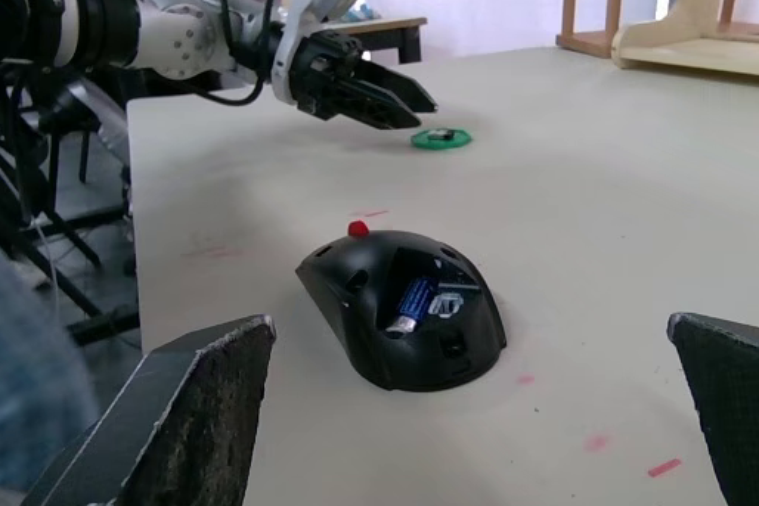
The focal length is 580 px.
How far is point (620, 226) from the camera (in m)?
0.31
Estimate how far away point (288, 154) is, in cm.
46.1
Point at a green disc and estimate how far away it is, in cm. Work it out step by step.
Pixel: (434, 139)
Opposite edges: (411, 139), (471, 139)
Apparent span = 471 - 411 = 60 px
Real span ~ 4.8 cm
Depth = focal length * real span / apparent span = 580 * 4.8 / 60 = 46.4 cm
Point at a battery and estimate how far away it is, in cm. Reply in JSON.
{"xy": [421, 289], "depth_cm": 22.3}
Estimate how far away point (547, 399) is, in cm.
19.6
